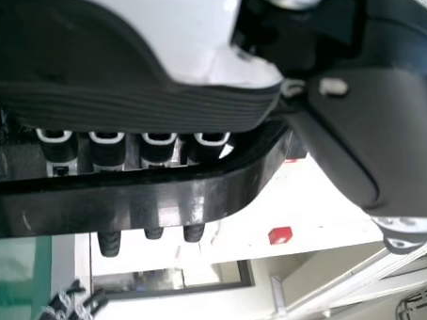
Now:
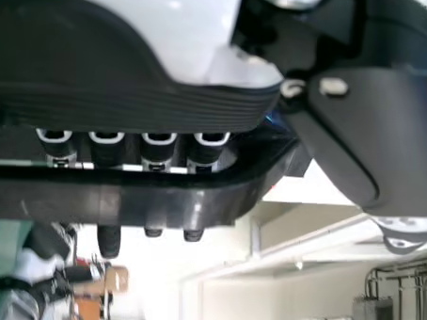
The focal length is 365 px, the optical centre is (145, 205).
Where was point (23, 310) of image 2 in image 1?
out of view
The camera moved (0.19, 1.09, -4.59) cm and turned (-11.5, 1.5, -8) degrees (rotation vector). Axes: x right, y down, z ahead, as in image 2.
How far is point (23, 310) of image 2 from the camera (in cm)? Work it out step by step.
Same point in image 1: out of view, so can't triangulate
Estimated depth ≈ 37.3 cm
